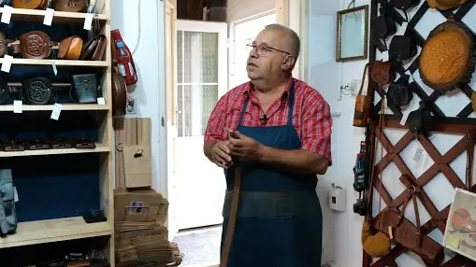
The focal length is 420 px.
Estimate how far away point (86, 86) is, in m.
2.113
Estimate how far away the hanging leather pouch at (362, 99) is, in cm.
254.3
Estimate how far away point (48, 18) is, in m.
1.955
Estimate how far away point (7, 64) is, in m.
1.896
